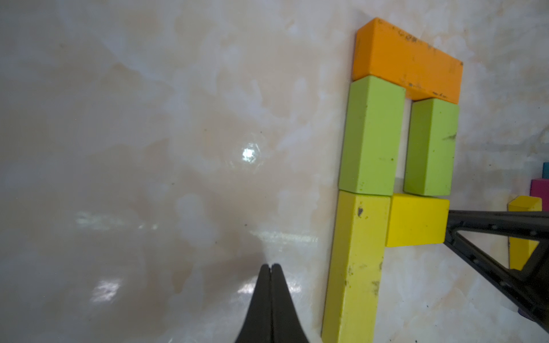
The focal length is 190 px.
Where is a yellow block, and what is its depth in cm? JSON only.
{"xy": [363, 211], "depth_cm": 10.8}
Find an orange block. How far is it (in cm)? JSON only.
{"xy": [393, 56], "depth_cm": 10.8}
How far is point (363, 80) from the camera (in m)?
0.106
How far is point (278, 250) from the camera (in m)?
0.106
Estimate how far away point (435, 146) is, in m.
0.127
